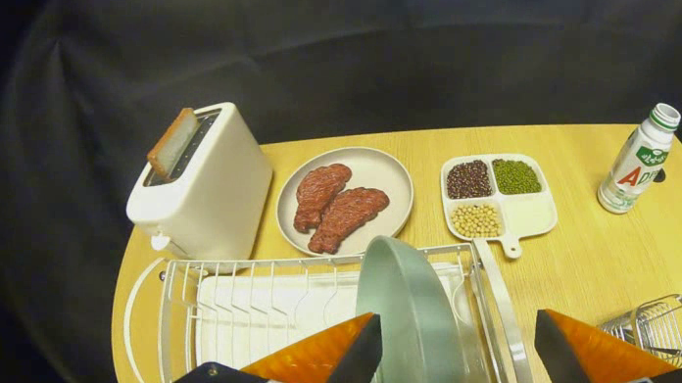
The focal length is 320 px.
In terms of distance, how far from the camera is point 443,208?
415 mm

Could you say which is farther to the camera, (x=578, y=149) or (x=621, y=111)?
(x=621, y=111)

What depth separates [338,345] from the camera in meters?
0.120

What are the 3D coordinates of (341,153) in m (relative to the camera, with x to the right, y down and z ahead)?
(-0.001, -0.071, 0.528)

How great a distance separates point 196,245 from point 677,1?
0.995 metres

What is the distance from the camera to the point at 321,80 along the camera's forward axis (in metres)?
0.600

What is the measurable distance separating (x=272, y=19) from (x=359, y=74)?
0.710ft

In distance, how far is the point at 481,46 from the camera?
499 millimetres

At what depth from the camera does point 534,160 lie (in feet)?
1.406

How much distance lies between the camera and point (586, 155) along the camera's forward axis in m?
0.432

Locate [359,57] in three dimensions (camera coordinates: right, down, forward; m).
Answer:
(0.015, -0.283, 0.555)

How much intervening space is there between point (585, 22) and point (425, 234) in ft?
1.815

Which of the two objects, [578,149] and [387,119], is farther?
[387,119]

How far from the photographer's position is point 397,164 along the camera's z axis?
1.565 ft

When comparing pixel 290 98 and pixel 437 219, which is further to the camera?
pixel 290 98

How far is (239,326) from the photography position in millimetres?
364

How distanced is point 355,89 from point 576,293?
55.5 centimetres
